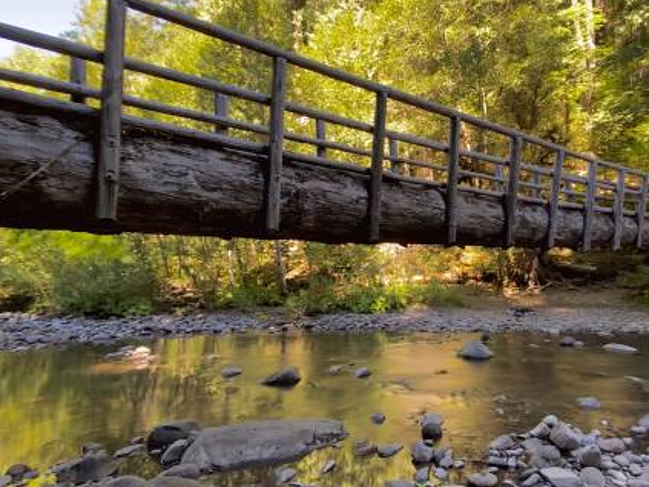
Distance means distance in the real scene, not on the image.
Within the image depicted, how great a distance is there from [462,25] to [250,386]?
13511mm

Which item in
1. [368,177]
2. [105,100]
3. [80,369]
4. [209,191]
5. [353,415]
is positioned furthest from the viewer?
[80,369]

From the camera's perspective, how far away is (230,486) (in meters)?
4.74

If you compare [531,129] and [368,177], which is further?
[531,129]

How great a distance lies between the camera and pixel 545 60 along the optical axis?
15537mm

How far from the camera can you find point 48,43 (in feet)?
9.23

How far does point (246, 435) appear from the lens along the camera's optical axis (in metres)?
5.48

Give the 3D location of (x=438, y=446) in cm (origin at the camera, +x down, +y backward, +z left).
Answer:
(219, -540, -123)

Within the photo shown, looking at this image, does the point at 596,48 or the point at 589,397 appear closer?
the point at 589,397

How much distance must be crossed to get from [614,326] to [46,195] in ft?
44.2

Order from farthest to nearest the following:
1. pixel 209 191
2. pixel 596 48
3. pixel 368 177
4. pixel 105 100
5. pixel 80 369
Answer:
pixel 596 48
pixel 80 369
pixel 368 177
pixel 209 191
pixel 105 100

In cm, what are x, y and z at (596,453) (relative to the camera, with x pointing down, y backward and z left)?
(202, -476, -262)

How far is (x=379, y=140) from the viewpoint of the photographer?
4.90m

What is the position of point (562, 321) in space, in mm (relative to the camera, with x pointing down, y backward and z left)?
(2103, -13359, -6401)

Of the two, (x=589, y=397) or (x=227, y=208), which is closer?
(x=227, y=208)

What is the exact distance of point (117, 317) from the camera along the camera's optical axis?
14.8 metres

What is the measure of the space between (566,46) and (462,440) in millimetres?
14783

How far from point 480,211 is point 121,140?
4506 millimetres

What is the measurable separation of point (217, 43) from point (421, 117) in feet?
23.7

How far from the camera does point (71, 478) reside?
4952mm

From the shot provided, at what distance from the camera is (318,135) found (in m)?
4.87

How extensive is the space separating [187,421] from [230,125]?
407cm

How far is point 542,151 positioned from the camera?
17.3 meters
